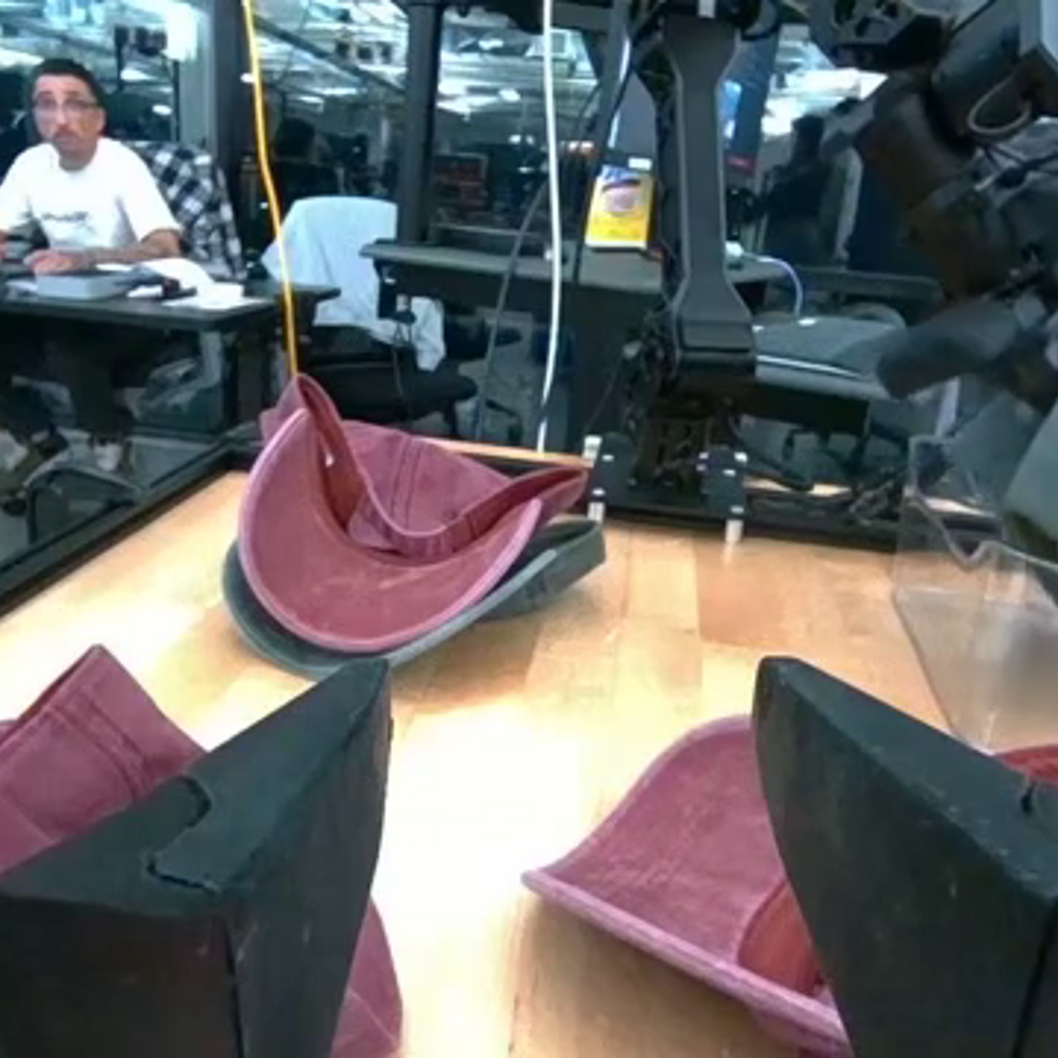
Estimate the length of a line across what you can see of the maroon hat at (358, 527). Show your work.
Physical size ~ 14.8 cm
Edge pixels: (247, 490), (503, 575)
Size in the image = sqrt((503 - 247)**2 + (575 - 490)**2) = 270 px
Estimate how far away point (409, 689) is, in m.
0.497
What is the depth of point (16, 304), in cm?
232.6
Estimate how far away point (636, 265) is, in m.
1.434
